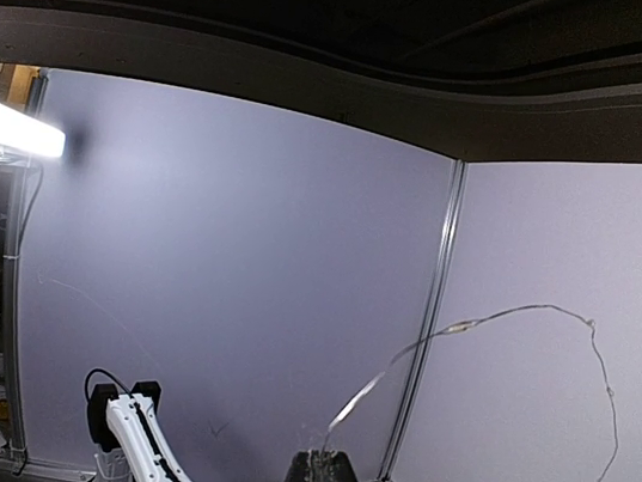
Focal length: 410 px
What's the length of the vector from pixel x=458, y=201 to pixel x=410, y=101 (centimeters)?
They're about 272.1 cm apart.
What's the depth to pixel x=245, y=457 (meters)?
About 0.922 m.
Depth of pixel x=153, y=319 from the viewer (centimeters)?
Its depth is about 80.7 cm.
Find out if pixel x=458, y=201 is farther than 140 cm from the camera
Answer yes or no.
no
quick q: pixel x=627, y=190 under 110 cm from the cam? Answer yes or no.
yes
